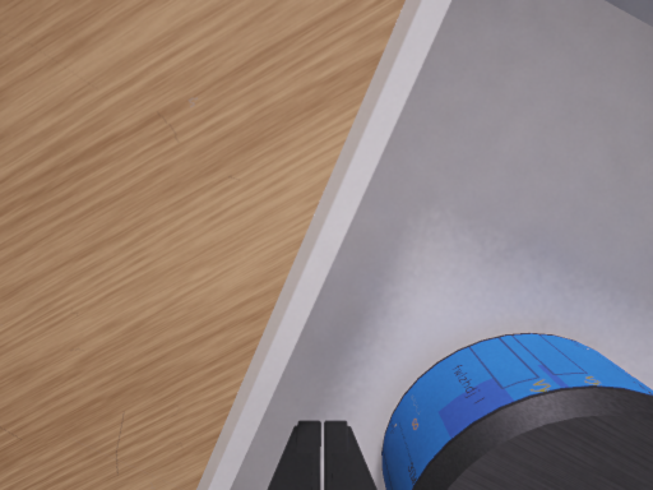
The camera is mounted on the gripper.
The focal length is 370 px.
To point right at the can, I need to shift 45 millimeters to the right and 14 millimeters up.
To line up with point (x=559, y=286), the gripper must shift right.
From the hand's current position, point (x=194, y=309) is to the left.
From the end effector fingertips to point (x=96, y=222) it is 87 millimeters.
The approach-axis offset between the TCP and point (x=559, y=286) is 19 millimeters.
